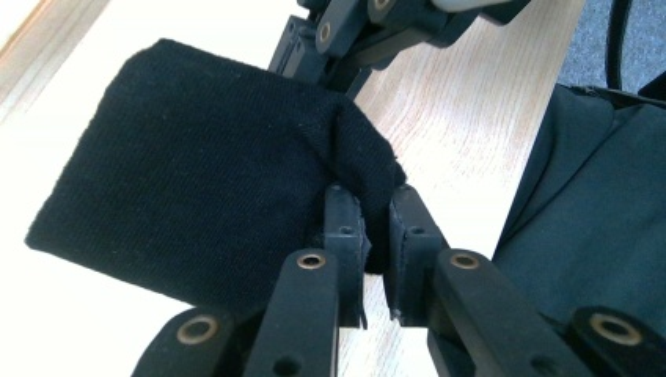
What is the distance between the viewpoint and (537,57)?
15.0 centimetres

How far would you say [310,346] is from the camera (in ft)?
0.161

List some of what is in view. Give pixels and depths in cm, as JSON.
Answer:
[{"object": "folded black cloth", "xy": [204, 189], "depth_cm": 7.6}]

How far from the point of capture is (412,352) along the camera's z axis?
12.3cm

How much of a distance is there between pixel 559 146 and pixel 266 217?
0.202 m

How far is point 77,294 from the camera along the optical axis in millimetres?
124

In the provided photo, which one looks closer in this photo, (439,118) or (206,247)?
(206,247)

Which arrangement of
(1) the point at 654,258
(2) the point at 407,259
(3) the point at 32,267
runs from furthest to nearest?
(1) the point at 654,258, (3) the point at 32,267, (2) the point at 407,259

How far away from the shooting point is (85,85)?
139mm

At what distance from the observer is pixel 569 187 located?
201 mm

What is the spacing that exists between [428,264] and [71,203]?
0.247 feet

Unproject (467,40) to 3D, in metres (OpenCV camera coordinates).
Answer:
(0.060, -0.066, 0.150)

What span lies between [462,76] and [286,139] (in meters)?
0.101

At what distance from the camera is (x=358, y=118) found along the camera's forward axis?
0.275ft

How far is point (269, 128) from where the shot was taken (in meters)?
0.079

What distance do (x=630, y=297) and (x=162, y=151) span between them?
9.23 inches

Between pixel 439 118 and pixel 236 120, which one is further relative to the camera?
pixel 439 118

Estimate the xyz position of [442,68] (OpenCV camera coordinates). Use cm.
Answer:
(4.8, -5.2, 14.7)
